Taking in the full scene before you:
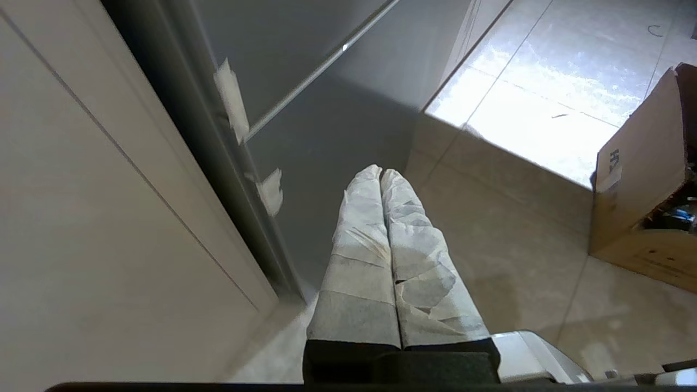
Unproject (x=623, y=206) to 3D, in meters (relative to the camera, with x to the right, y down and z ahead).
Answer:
(0.837, 0.030, 1.063)

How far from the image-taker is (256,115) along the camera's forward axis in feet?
1.42

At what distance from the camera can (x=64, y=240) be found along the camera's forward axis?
0.39 m

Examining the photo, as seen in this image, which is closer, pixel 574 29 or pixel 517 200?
pixel 517 200

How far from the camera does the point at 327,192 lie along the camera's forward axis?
748mm

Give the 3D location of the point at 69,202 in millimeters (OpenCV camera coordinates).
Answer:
(-287, 7, 374)

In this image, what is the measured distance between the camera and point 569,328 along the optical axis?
3.467 ft

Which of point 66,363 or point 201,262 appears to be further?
point 201,262

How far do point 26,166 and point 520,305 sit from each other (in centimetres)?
118.8

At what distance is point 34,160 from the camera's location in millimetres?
327

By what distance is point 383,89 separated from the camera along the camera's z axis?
2.393 ft

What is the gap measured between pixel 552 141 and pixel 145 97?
4.927 feet

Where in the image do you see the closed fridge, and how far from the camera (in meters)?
[327,136], 0.616 meters

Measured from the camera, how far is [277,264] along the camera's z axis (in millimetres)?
813

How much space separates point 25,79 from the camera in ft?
0.96

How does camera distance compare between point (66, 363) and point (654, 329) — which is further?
point (654, 329)

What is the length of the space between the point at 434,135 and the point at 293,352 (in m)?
0.98

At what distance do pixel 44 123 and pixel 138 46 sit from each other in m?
0.12
